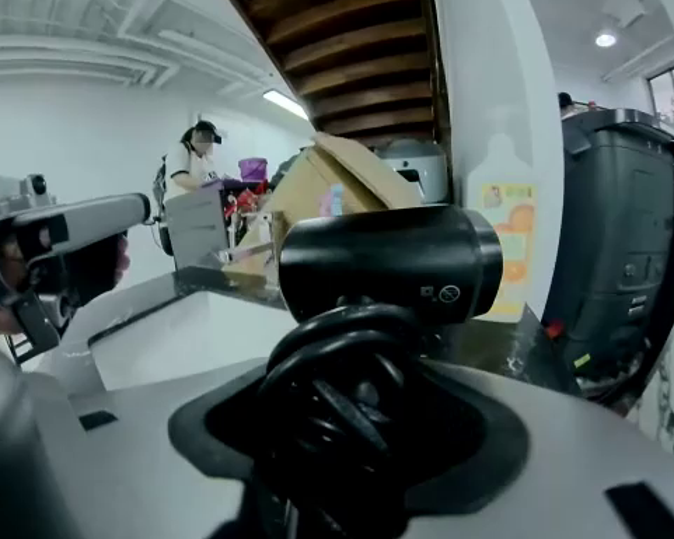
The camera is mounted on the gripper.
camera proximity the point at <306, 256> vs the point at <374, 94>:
point at <306, 256>
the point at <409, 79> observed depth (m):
1.36
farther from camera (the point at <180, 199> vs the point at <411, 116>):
point at <411, 116>
